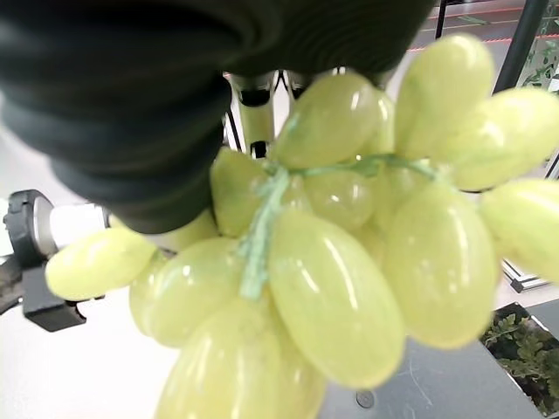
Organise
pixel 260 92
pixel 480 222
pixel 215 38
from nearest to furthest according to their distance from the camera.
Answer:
1. pixel 215 38
2. pixel 480 222
3. pixel 260 92

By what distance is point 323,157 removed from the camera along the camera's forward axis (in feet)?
0.262

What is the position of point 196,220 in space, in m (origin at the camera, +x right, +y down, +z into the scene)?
(-0.020, -0.001, 0.080)

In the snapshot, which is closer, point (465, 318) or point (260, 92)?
point (465, 318)

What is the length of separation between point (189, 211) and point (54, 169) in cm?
3.1

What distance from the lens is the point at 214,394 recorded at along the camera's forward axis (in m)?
0.062

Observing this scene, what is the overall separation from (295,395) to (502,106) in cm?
9.7

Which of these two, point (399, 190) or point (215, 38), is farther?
point (399, 190)

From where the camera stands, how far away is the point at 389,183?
3.27 inches

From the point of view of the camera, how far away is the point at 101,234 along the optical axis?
0.321 ft

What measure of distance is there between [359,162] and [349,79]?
0.076ft

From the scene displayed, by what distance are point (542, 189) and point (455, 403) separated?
1.406 feet

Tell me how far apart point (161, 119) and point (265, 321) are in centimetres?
5.2

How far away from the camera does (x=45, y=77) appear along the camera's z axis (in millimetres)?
43

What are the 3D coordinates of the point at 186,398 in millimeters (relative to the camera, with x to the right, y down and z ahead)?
(-18, 39, 62)

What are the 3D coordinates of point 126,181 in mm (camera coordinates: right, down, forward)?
(-31, -9, 61)

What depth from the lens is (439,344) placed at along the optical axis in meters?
0.073

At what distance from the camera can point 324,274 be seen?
0.063 m

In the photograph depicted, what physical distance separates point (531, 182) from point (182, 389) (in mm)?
104

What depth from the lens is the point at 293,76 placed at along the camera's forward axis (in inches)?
3.36

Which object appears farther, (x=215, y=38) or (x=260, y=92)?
(x=260, y=92)

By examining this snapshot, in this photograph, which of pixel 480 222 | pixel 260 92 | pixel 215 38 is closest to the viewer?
pixel 215 38

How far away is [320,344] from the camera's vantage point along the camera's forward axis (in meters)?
0.063
